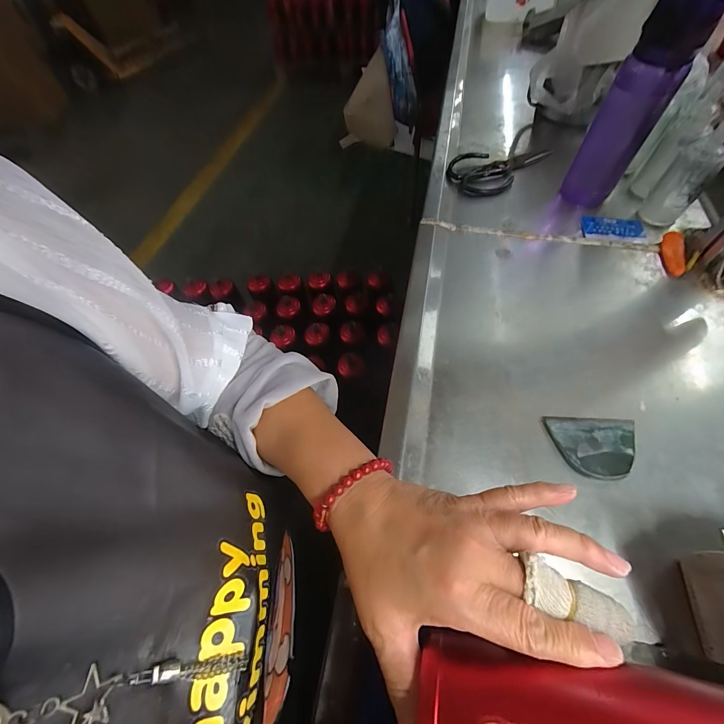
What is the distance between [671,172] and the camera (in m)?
0.481

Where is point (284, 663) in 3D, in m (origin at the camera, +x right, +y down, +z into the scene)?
(-0.062, 0.239, 0.267)

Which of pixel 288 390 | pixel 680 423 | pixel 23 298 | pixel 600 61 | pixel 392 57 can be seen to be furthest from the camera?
pixel 392 57

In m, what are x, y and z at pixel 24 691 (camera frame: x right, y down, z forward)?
(-0.122, 0.120, 0.122)

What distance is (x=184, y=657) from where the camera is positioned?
0.532 feet

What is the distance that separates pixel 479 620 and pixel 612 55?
0.839 m

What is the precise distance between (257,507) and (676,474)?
37.2cm

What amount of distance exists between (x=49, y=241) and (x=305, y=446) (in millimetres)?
189

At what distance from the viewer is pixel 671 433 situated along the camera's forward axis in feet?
1.116

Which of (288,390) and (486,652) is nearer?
(486,652)

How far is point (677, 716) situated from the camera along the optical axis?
0.149m

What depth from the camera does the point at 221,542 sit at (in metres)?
0.184

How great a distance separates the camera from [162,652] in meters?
0.157

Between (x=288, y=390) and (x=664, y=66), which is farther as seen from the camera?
(x=664, y=66)

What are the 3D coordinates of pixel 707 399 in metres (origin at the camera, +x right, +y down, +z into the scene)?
(0.373, 0.041, 0.364)

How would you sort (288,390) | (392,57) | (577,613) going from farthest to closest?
(392,57) → (288,390) → (577,613)

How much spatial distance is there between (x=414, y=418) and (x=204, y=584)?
8.76 inches

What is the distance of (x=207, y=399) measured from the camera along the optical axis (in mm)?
271

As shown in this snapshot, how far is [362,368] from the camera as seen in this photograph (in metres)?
0.863

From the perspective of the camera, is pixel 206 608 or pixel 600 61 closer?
pixel 206 608

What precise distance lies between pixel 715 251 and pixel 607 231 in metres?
0.123

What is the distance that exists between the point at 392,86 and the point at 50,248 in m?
1.275

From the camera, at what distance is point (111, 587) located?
137mm
